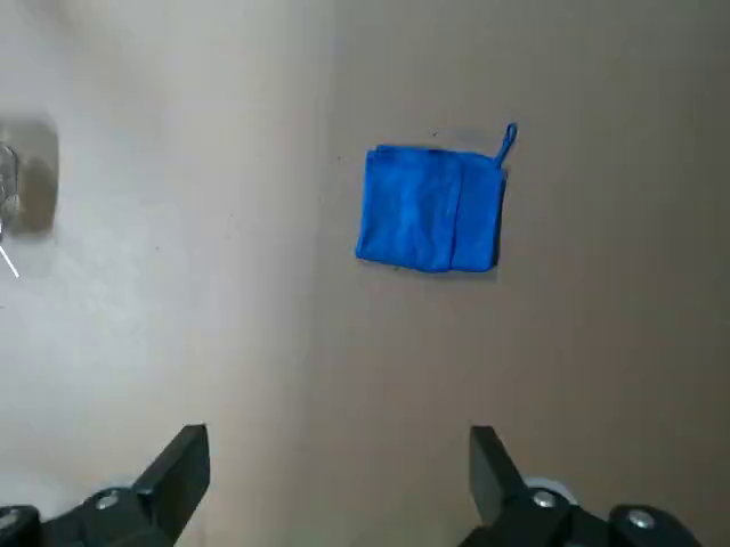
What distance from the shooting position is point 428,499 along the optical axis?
0.622m

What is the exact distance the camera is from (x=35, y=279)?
58.7 centimetres

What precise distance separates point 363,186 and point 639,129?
0.348 meters

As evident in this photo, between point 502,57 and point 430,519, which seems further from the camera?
point 430,519

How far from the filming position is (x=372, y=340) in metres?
0.590

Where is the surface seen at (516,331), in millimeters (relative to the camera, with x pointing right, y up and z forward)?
(198, -74, 584)

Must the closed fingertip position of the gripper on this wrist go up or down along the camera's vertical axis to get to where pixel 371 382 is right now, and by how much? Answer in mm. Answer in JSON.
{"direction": "down", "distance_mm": 90}

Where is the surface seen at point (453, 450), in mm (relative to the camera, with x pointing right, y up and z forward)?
(121, -244, 611)

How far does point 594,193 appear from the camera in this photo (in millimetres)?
554

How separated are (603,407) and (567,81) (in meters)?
0.429

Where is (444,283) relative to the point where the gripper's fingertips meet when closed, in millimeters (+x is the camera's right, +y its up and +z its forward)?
(110, 44, 421)

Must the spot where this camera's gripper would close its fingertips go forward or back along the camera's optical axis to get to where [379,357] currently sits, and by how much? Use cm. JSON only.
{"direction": "forward", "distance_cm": 43.8}

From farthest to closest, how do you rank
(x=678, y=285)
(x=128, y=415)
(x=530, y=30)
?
(x=128, y=415) → (x=678, y=285) → (x=530, y=30)

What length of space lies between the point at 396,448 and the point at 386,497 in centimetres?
7.7

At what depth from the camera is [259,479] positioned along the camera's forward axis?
0.623 m

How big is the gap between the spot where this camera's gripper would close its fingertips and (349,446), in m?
0.493

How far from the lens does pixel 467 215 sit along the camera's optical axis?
55.8cm

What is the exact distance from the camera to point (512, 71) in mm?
535

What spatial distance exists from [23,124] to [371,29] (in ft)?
1.492

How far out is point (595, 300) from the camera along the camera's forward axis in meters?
0.575

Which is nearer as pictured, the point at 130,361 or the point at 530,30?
the point at 530,30

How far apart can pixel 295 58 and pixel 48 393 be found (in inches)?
22.23

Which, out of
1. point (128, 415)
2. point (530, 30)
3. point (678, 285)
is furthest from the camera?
point (128, 415)

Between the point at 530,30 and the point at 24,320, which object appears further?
the point at 24,320

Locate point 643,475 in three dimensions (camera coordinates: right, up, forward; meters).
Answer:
(0.386, -0.279, 0.609)

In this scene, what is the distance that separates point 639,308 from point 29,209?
810 mm

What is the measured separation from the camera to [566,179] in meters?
0.553
